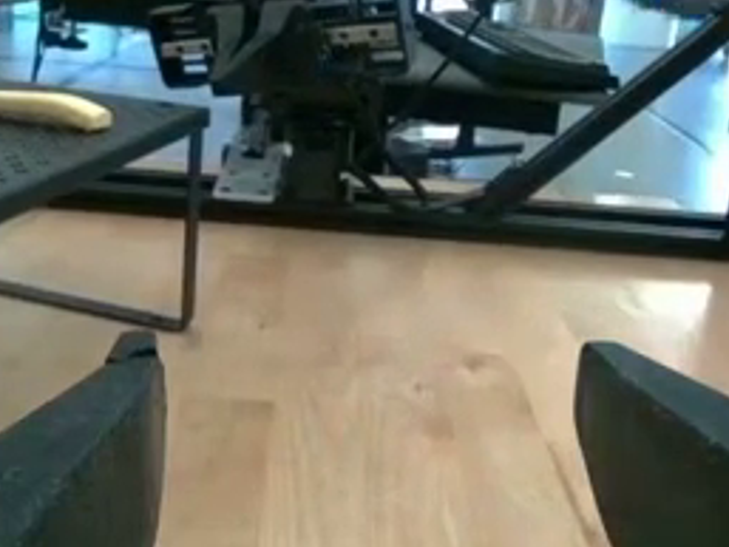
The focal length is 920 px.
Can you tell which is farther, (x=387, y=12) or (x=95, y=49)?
(x=95, y=49)

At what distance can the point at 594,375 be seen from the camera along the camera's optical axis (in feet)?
0.348

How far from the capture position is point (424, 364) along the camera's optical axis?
546mm

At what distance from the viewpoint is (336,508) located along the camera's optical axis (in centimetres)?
40.8

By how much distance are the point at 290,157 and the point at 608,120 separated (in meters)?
0.254

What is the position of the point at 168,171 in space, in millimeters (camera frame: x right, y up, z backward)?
(-172, 89, -786)

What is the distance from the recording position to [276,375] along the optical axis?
512 millimetres

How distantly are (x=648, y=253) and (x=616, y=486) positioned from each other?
69.9cm

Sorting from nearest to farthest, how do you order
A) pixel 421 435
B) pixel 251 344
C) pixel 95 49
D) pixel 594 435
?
pixel 594 435 < pixel 421 435 < pixel 251 344 < pixel 95 49

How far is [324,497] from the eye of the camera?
41.3 cm

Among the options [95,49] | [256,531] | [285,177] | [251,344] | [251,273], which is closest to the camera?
[256,531]

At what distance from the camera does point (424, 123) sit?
44.68 inches

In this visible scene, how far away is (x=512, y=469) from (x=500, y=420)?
0.043 metres

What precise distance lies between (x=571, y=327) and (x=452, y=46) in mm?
654

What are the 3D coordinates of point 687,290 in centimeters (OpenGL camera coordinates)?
(23.6, -1.1, -70.2)

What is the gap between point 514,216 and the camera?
765 millimetres

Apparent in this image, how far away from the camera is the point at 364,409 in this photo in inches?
19.26

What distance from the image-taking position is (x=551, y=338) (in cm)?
59.4

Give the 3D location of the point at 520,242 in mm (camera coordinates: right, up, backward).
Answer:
(125, 26, -760)

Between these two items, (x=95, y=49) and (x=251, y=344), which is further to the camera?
(x=95, y=49)

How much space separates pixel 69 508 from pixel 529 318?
1.848 ft

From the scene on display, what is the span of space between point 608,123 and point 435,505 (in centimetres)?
41.9
